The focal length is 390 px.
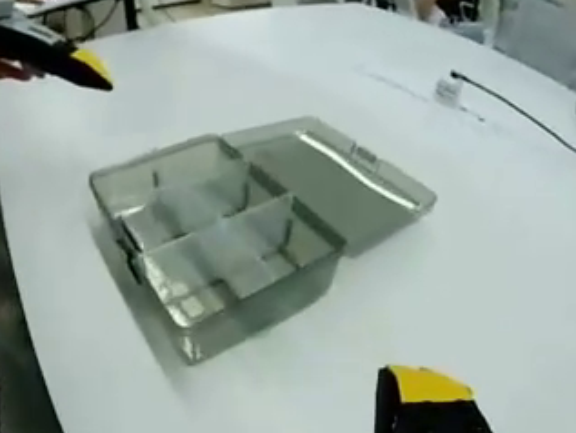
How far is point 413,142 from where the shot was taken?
1.456 feet

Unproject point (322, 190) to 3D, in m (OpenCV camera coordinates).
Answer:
(0.028, -0.021, 0.310)

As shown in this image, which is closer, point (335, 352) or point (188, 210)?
point (335, 352)

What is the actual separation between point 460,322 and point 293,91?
39.0cm

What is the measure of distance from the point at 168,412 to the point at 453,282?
223 millimetres

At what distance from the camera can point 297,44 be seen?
71.9 centimetres

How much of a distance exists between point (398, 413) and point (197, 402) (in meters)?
0.120

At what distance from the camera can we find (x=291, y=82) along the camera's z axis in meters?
0.555

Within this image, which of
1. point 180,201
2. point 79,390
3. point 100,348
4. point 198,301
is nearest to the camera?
point 79,390

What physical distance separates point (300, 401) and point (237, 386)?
3.8 cm

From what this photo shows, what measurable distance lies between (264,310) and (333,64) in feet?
1.760

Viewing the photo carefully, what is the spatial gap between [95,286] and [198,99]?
1.058 ft

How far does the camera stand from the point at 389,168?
13.31 inches

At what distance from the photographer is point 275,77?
0.567 meters

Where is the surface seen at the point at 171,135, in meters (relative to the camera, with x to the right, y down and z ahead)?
(-0.129, -0.091, 0.410)

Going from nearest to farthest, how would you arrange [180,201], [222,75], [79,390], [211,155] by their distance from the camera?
[79,390]
[180,201]
[211,155]
[222,75]

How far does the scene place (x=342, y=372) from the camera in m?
0.220

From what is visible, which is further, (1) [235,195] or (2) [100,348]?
(1) [235,195]

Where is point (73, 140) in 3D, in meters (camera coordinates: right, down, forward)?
(-0.245, -0.088, 0.388)

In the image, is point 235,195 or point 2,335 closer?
point 2,335

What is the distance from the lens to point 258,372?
21.4 centimetres

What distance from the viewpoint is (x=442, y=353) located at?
234 mm

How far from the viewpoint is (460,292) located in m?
0.275
